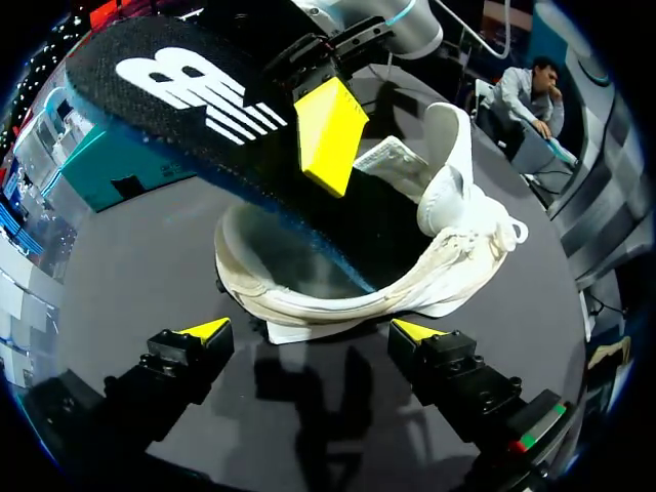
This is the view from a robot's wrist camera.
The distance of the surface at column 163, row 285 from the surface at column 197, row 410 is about 6 inches.
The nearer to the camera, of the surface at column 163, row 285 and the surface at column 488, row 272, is the surface at column 488, row 272.
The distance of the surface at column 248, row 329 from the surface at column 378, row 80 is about 27 inches.
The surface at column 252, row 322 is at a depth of 7 inches.
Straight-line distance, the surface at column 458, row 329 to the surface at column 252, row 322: 8 inches.
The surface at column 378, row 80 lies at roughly 20 inches from the camera.
